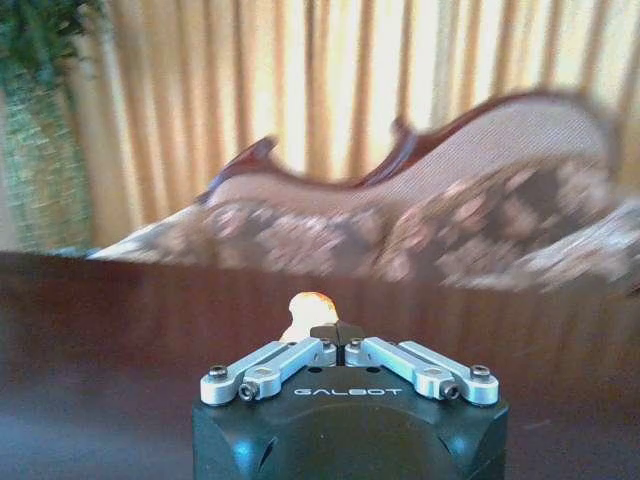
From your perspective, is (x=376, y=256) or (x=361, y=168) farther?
(x=361, y=168)

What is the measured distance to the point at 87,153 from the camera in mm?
2432

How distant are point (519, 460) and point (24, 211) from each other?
2.15 metres

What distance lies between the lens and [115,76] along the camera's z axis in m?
2.23

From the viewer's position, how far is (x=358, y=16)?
1.94m

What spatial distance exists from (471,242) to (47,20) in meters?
1.83

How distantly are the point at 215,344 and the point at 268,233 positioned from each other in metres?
1.12

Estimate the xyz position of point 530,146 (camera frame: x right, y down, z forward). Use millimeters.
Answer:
(792, -354, 1433)

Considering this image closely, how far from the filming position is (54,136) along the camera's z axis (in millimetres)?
1736

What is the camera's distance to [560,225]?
50.12 inches

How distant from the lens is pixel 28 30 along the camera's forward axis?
1529 mm

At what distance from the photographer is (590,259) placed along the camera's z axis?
1.02 m

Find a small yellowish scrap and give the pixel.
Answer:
[308,309]

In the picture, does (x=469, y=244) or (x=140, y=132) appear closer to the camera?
(x=469, y=244)

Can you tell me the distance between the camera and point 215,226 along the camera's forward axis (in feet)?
4.98

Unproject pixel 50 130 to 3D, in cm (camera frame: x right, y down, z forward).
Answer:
(-117.9, -49.9, 172.5)

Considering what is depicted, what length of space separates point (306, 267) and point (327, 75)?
116.0cm

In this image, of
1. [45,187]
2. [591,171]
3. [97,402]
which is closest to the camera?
[97,402]
